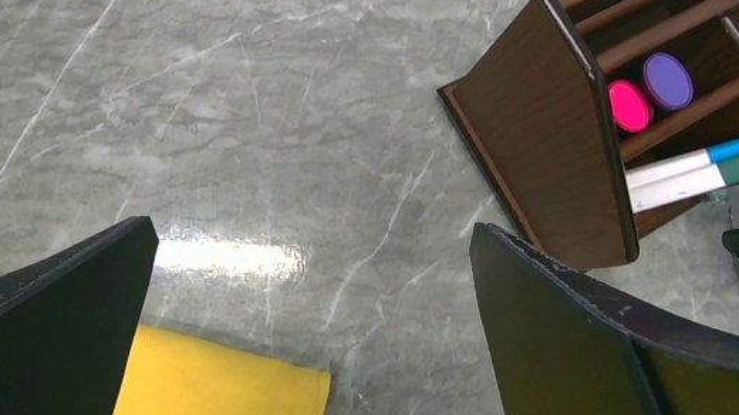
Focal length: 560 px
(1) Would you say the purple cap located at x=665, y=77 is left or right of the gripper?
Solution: right
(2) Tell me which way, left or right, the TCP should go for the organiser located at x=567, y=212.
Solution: right
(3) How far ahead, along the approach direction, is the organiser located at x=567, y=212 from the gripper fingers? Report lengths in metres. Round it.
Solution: approximately 0.09 metres
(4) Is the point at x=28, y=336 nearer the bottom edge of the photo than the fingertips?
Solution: yes
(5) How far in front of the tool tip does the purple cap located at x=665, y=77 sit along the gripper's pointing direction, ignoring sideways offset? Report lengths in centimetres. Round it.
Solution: approximately 11 centimetres
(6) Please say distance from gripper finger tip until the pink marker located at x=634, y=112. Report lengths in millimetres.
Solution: approximately 191 millimetres
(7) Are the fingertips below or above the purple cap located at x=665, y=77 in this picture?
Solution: below
